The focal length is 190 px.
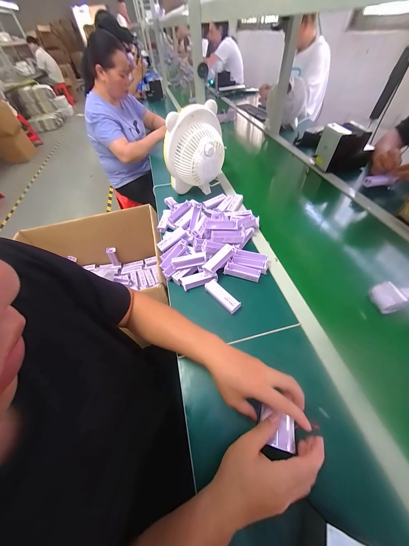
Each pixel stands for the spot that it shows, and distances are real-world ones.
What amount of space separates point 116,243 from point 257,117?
4.362ft

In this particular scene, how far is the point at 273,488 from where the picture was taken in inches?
8.89

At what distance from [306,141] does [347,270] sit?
0.781m

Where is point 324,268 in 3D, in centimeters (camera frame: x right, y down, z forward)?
(80.6, -3.2, 125.2)

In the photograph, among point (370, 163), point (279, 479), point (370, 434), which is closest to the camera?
point (279, 479)

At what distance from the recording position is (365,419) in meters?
0.349

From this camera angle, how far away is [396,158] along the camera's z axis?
2.191ft

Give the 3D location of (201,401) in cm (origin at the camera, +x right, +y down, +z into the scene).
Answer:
(-0.6, 26.4, 38.4)

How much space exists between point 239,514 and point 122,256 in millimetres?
917

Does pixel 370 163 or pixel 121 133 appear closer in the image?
pixel 370 163

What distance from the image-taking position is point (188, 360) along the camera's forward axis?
0.429 meters

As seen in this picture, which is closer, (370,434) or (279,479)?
(279,479)

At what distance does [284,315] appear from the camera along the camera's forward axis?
0.463 meters

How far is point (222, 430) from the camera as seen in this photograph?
0.353 m

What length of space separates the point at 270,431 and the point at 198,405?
0.495 ft

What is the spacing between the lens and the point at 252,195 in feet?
5.595

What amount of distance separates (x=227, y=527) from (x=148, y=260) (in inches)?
33.89

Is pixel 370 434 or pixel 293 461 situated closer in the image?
pixel 293 461

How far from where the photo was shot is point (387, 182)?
0.707 m

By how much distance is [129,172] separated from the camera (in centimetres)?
126.7

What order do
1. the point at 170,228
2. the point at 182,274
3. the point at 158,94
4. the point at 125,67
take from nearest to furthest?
1. the point at 182,274
2. the point at 170,228
3. the point at 125,67
4. the point at 158,94

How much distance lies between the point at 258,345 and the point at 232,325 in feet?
0.238

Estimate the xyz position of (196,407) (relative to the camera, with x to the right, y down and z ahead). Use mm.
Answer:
(-17, 270, 376)
